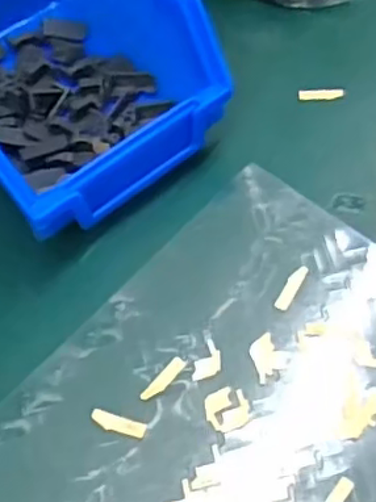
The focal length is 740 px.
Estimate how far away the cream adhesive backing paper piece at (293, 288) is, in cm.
31.1
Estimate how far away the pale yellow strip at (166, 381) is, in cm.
28.9
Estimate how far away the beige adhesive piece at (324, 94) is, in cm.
36.8
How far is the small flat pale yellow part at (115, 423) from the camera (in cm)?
27.7
